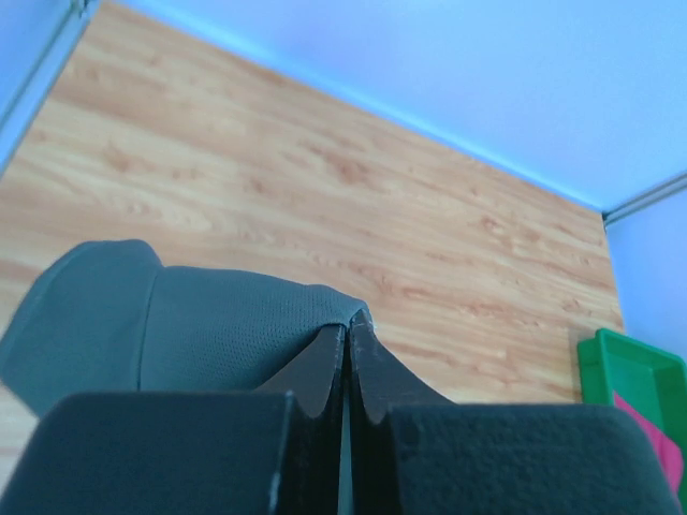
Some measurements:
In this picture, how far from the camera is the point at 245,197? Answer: Approximately 60.9 cm.
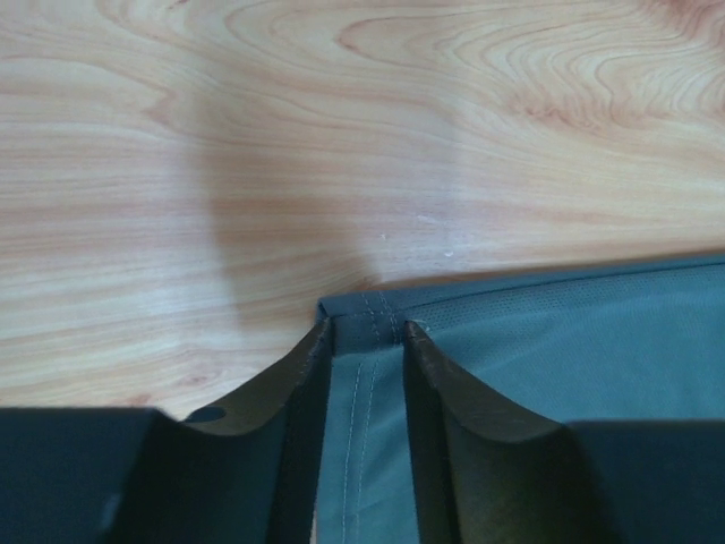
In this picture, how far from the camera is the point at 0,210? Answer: Approximately 12.8 cm.
